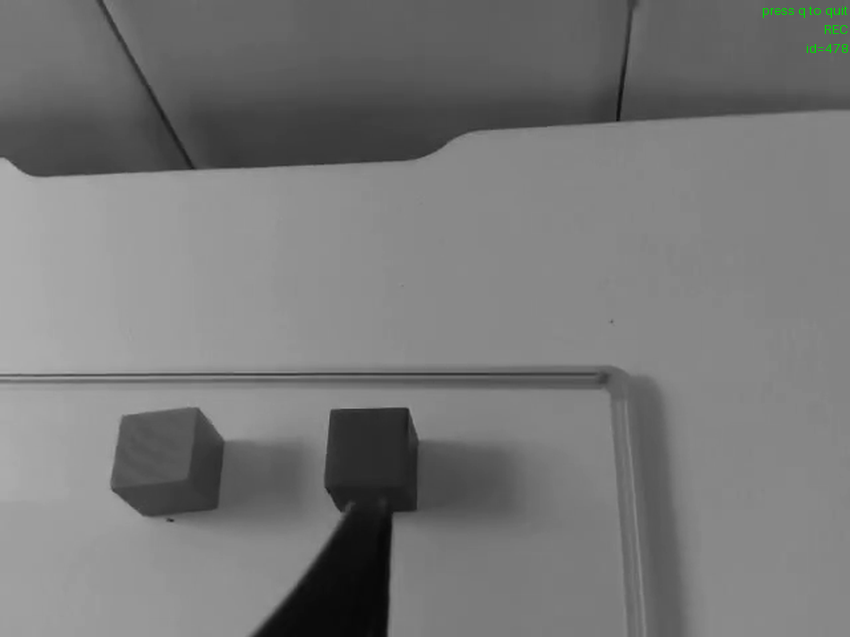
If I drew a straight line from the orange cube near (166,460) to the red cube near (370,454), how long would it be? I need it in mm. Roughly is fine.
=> 124 millimeters.
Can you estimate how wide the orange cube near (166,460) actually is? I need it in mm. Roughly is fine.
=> 69 millimeters.
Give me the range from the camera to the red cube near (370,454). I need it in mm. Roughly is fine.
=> 474 millimeters.
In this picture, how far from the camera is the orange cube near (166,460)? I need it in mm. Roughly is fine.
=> 488 millimeters.
